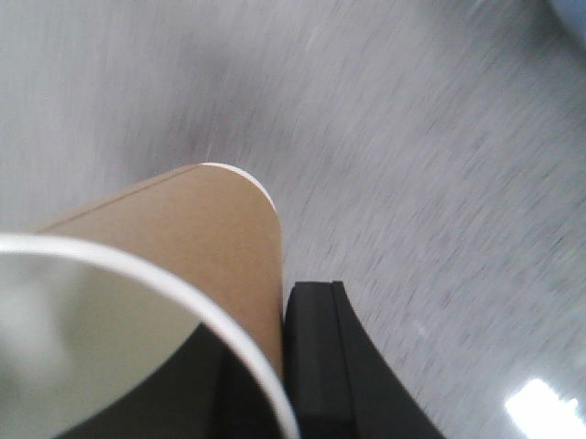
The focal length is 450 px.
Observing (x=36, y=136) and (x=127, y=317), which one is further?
(x=36, y=136)

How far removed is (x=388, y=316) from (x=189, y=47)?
9.86 inches

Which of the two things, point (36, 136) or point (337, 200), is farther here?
point (36, 136)

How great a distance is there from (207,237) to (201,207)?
2.0cm

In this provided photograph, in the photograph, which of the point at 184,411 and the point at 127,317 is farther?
the point at 127,317

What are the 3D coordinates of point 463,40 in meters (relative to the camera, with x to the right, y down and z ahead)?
(0.119, -0.106, 0.298)

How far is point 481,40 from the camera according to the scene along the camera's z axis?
11.63 inches

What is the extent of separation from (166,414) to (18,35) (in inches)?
17.38

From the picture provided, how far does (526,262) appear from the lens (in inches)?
10.90

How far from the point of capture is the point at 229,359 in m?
0.076

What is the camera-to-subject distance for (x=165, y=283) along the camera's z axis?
7.1cm

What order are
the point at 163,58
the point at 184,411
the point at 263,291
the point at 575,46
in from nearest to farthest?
the point at 184,411, the point at 263,291, the point at 575,46, the point at 163,58

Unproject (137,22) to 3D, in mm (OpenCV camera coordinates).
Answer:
(-118, -147, 370)

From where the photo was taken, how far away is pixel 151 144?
0.357 metres

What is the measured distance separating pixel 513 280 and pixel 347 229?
105 mm

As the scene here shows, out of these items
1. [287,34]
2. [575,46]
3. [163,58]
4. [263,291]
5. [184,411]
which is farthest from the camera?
[163,58]

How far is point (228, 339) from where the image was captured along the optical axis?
0.069 m

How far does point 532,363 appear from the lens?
0.888ft

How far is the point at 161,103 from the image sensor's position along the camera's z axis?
0.358 metres

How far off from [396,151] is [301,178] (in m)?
0.068

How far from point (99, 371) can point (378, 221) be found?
207 mm

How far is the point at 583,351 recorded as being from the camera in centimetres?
26.4

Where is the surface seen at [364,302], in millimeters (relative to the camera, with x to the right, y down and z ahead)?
(55, 67, 300)
